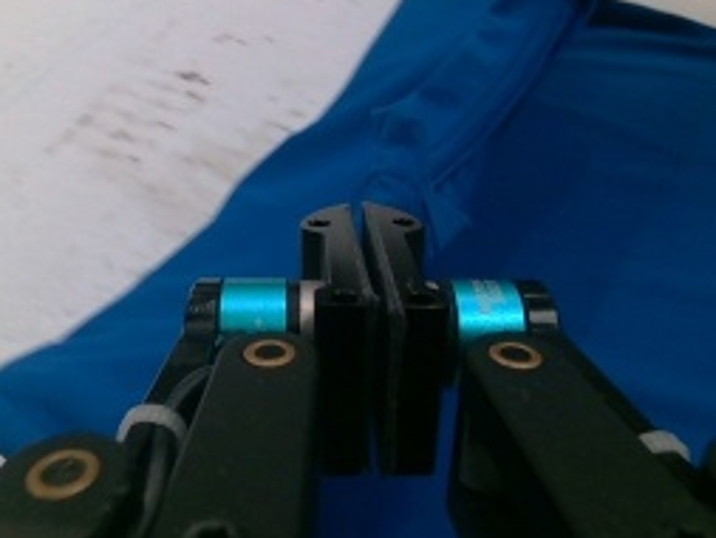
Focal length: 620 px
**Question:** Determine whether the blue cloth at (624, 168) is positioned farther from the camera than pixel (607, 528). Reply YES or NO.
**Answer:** YES.

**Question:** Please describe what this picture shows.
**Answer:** The picture shows a black robotic gripper with turquoise parts and its jaws nearly closed, positioned in front of a blue cloth lying on a pale, marked surface.

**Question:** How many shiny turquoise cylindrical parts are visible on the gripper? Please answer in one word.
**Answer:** Two

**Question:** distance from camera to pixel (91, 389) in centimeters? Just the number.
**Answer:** 16.7

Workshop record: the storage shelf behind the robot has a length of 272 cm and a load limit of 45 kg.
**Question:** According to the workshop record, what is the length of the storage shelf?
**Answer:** The length of the storage shelf is 272 cm.

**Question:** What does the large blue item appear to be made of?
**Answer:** It appears to be made of fabric.

